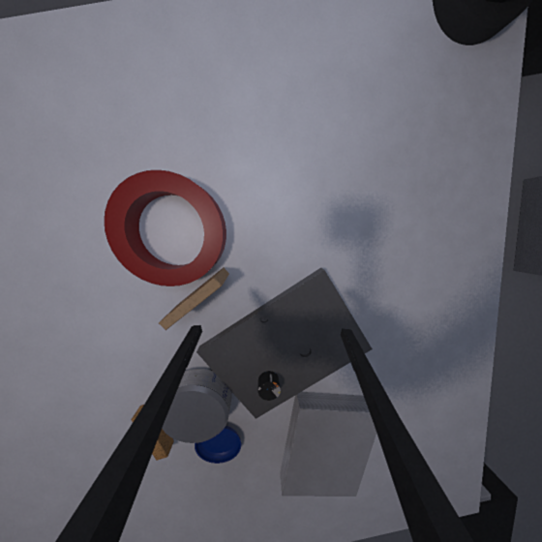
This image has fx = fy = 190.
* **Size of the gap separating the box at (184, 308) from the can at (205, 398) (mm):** 81
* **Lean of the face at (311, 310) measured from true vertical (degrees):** 90
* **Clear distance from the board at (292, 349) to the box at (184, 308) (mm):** 50
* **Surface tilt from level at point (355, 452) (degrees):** 0
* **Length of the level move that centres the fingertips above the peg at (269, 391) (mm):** 121
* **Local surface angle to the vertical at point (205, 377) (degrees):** 0
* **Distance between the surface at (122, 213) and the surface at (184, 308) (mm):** 109
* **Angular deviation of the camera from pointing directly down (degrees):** 13
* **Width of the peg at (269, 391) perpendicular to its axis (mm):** 27
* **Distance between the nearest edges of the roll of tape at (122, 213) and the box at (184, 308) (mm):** 7
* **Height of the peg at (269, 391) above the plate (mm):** 18
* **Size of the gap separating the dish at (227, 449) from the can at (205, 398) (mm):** 7
